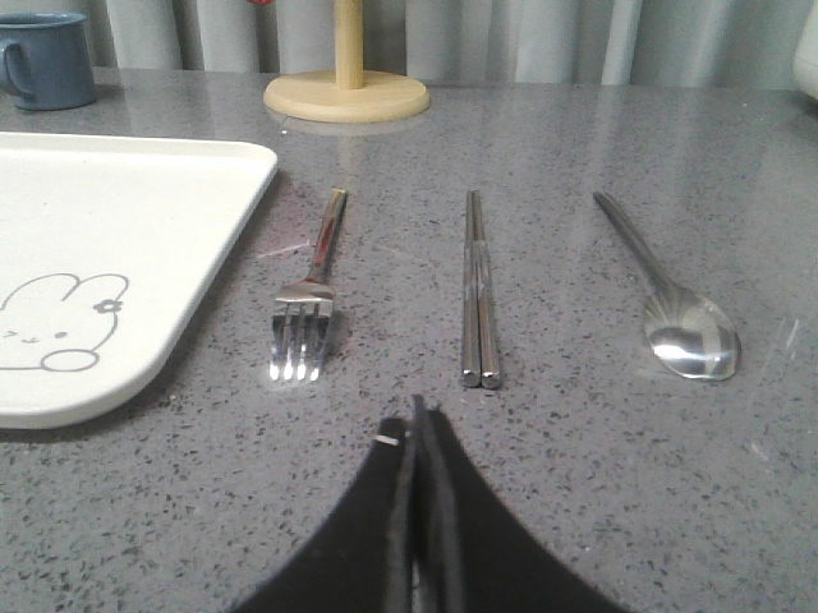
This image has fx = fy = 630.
Which way should I jog the tool to line it up with the fork at (309,291), left or right? Answer: left
Is the long-handled spoon at (671,308) inside 10 cm of the manipulator's finger tips? Answer: no
how far till the fingertips are even with the fork at (309,291) Answer: roughly 14.3 cm
